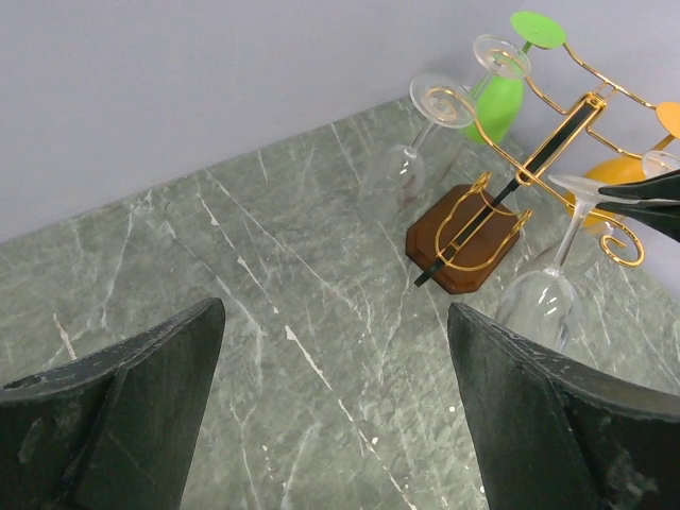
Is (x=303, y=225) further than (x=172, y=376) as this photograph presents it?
Yes

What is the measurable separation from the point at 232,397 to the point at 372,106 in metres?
0.572

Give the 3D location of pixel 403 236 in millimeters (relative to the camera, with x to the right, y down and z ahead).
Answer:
(100, -33, 651)

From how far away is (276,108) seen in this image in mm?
624

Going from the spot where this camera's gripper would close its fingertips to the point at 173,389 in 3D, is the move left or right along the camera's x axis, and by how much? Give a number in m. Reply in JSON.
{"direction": "left", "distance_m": 0.044}

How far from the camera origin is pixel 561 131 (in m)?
0.401

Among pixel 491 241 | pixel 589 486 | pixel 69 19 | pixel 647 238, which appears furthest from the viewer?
pixel 647 238

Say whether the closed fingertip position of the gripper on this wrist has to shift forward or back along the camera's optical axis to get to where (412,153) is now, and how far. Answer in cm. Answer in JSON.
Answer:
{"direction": "forward", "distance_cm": 30.7}

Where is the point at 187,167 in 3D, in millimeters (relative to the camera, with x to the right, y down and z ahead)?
(-221, -132, 604)

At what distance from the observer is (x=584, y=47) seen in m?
0.705

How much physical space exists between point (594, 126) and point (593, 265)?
0.836ft

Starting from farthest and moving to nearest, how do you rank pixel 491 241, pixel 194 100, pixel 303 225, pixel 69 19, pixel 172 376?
pixel 491 241
pixel 303 225
pixel 194 100
pixel 69 19
pixel 172 376

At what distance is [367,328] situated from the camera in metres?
0.560

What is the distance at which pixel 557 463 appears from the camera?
7.5 cm

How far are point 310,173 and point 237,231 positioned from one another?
0.161 m

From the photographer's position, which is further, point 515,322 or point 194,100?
point 194,100

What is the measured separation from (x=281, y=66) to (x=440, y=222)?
1.080 ft

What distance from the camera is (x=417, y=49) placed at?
720 millimetres

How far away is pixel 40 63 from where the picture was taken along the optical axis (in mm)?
378

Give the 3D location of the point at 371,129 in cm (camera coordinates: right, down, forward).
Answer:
(5.9, -23.3, 75.4)

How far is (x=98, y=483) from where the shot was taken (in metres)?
0.075

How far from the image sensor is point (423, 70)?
0.789 m

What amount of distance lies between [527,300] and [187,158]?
47.8cm

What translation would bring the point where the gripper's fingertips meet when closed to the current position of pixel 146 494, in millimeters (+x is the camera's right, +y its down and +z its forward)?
(-45, 34, -57)

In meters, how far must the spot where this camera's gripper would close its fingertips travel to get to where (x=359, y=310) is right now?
0.426

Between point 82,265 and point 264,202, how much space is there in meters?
0.251

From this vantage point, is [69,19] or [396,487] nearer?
[69,19]
